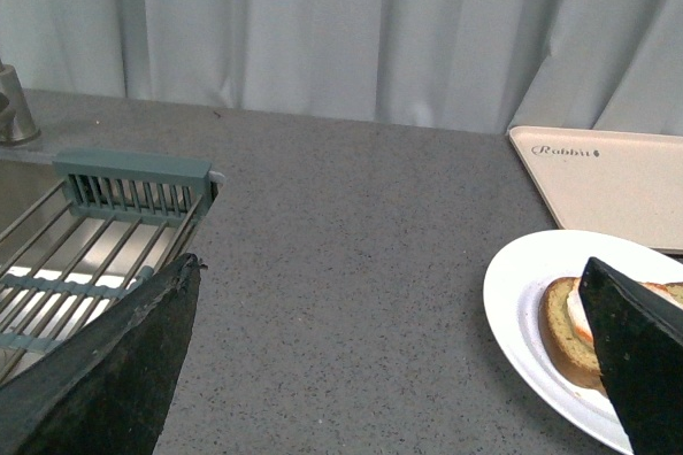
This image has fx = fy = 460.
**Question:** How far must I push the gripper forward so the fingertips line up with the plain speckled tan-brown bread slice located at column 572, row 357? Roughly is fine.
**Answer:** 16 centimeters

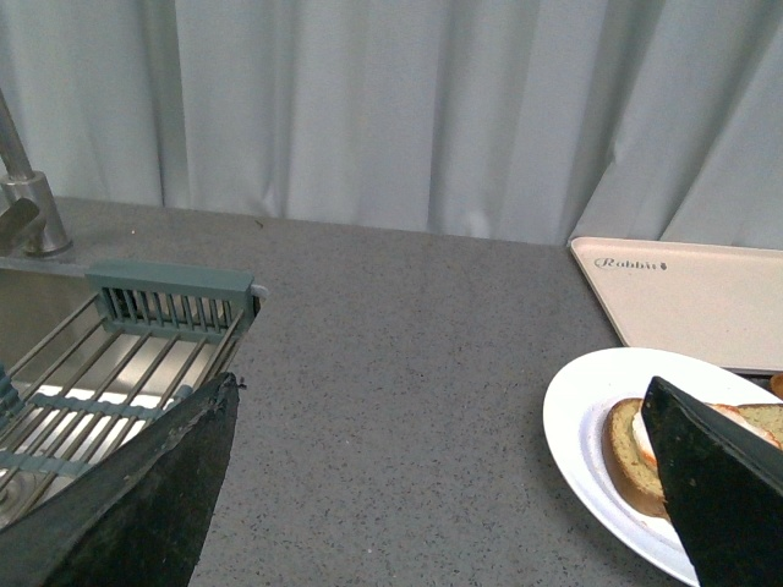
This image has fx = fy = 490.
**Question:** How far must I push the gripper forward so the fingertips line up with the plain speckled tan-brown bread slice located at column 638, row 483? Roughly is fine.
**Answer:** 16 centimeters

